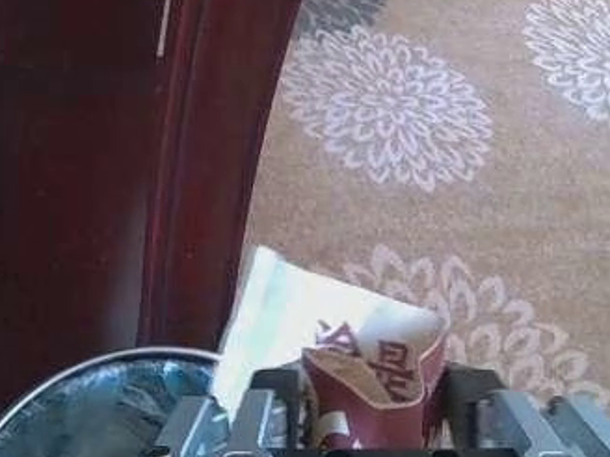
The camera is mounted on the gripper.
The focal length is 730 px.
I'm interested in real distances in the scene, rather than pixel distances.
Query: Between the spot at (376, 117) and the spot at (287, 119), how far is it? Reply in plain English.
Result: It comes to 13.7 cm.
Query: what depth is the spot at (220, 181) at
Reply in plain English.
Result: Depth: 50.2 cm.
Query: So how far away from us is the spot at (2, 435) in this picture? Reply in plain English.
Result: The camera is 41.0 cm from the spot at (2, 435).
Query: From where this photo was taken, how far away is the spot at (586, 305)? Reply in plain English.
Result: Around 92.8 cm.
